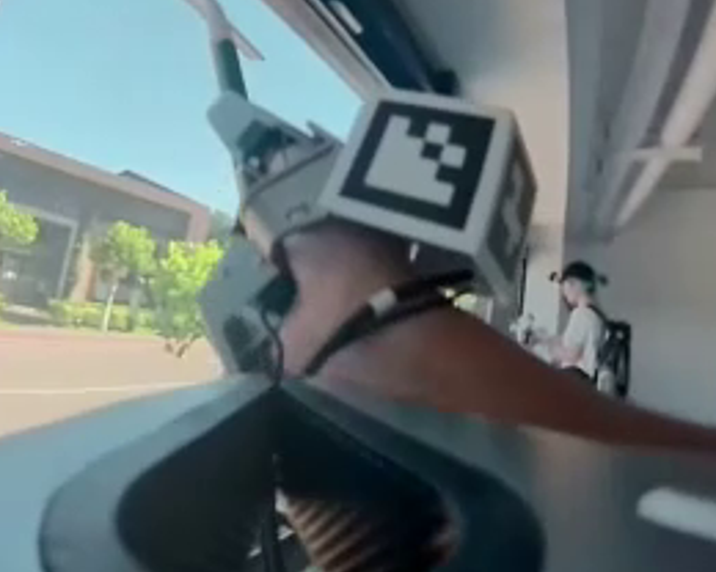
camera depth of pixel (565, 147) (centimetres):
113.2
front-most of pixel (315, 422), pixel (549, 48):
pixel (315, 422)
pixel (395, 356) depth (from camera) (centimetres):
16.2
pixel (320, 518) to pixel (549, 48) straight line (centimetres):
85.3
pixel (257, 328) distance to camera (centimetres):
18.9
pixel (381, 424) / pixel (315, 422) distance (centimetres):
1.5
